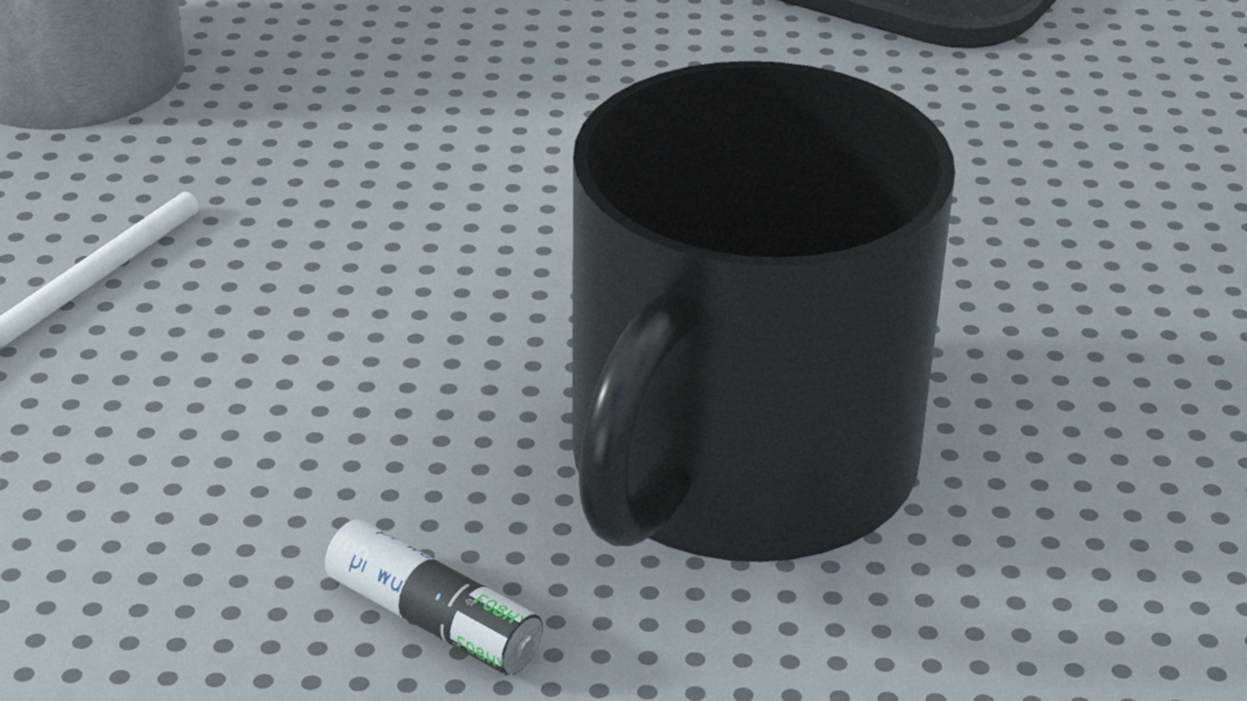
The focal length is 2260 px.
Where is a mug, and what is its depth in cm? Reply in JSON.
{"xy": [753, 343], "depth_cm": 47.1}
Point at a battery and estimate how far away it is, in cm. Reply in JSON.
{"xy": [434, 597], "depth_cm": 47.9}
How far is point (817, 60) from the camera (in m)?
0.69
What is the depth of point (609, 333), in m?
0.49
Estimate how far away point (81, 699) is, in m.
0.47
